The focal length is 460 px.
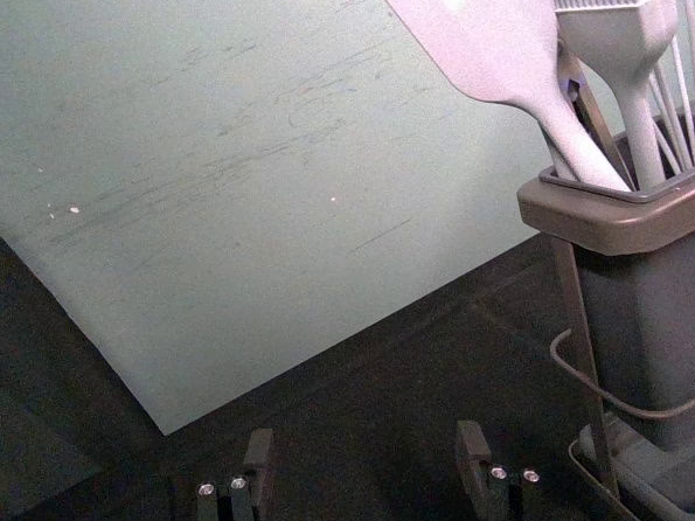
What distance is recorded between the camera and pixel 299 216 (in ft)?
2.279

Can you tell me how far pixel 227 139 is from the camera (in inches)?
24.67

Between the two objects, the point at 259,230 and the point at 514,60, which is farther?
the point at 259,230

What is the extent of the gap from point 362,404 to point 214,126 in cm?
43.5

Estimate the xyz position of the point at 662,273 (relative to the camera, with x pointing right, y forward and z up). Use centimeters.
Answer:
(10.4, 15.0, -0.4)

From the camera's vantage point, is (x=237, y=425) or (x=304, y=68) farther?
(x=304, y=68)

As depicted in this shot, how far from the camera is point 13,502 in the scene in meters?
0.522

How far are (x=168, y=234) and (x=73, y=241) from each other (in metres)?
0.120

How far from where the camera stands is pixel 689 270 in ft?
0.503

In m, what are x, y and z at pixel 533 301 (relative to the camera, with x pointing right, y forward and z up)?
(0.154, 0.382, -0.035)

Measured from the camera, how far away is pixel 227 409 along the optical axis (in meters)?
0.408

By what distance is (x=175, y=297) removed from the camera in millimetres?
671

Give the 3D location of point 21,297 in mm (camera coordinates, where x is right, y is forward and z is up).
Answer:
(-396, 554, -45)

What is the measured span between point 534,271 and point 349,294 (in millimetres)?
392

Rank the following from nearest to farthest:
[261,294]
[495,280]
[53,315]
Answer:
[495,280]
[53,315]
[261,294]

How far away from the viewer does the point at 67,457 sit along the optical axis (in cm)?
59.3

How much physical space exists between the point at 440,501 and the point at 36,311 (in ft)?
1.761

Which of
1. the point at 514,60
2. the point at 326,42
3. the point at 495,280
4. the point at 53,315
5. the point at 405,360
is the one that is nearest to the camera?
the point at 514,60

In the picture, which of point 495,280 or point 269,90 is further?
point 269,90

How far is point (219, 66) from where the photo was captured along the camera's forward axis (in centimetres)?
59.5

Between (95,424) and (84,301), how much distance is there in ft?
0.547

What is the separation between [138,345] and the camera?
67.6cm

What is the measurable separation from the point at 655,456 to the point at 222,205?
1.856 feet
